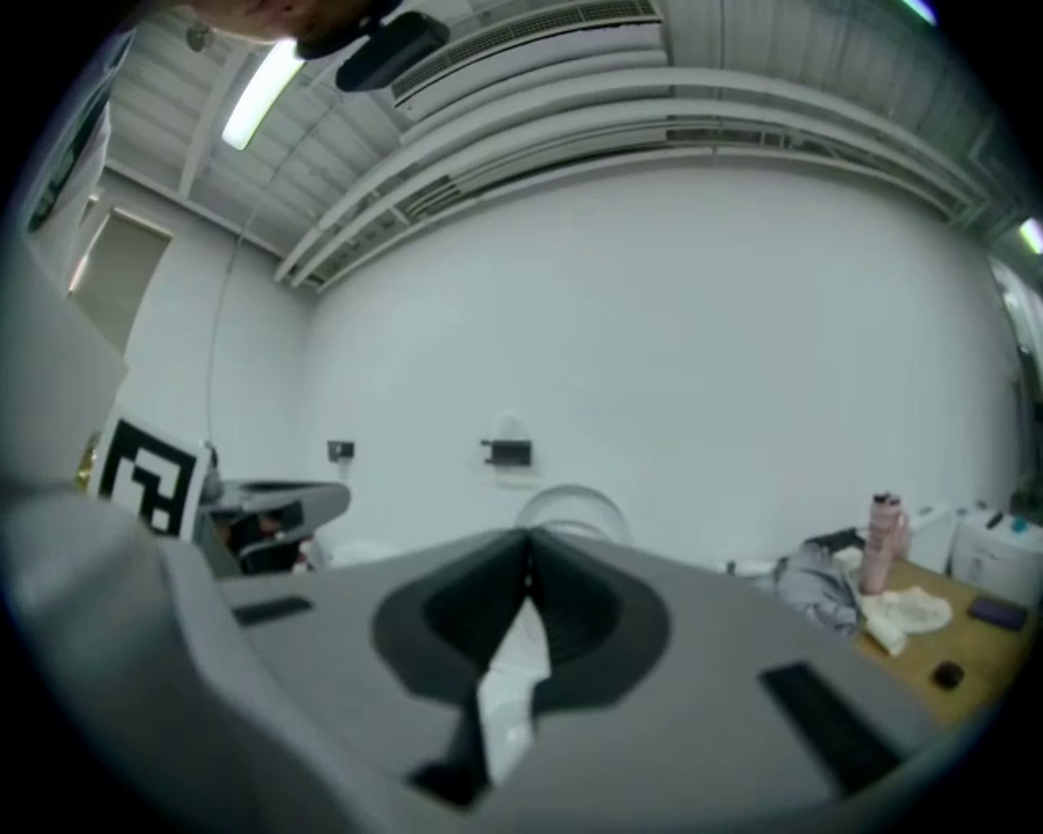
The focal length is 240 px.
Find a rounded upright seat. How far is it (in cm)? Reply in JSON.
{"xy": [571, 504], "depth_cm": 66.5}
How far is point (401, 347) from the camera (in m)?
1.281
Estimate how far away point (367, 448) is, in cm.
127.2
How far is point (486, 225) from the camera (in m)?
1.213
